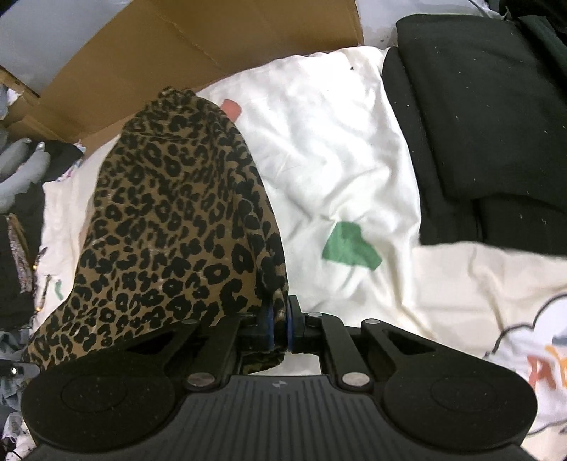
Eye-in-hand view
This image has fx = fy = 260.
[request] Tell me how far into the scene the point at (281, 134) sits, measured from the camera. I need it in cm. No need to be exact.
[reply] 28 centimetres
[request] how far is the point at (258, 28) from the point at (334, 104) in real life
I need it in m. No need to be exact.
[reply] 0.16 metres
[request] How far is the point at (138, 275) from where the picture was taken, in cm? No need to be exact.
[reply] 25 centimetres
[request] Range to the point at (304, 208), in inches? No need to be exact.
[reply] 10 inches
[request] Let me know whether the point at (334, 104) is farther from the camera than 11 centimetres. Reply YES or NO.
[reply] YES
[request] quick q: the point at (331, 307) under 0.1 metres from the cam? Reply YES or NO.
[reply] NO
